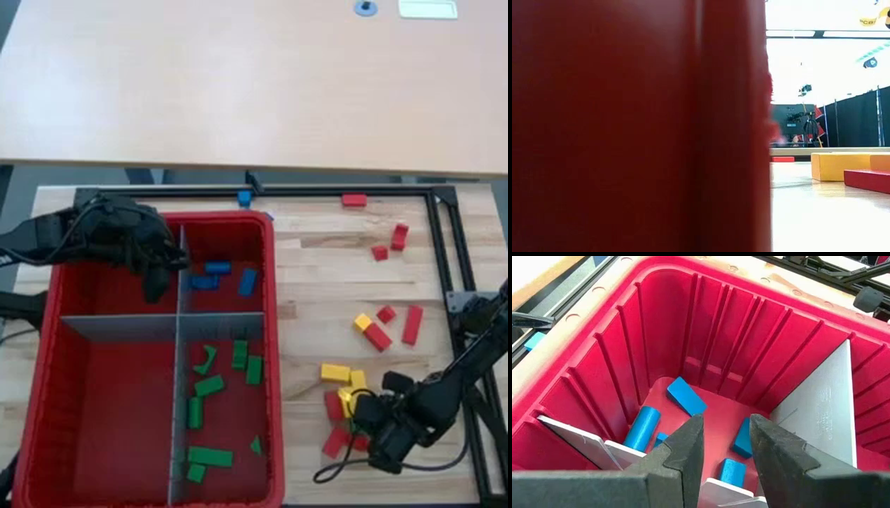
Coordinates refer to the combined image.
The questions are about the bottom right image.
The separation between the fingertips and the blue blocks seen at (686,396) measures 0.245 m.
